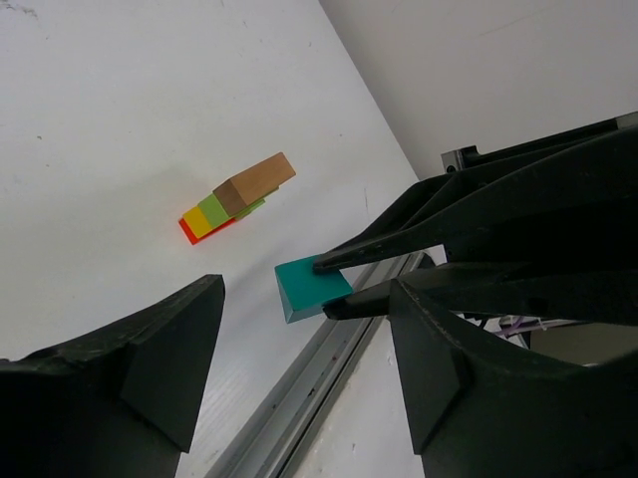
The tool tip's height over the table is 19.9 centimetres.
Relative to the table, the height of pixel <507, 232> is 25.8 centimetres.
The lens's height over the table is 30.1 centimetres.
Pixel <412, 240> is 23.3 centimetres above the table.
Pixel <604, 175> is 29.7 centimetres above the table.
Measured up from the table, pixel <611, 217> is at 29.4 centimetres.
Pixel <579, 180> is 29.1 centimetres above the table.
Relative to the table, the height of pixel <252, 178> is 8.7 centimetres.
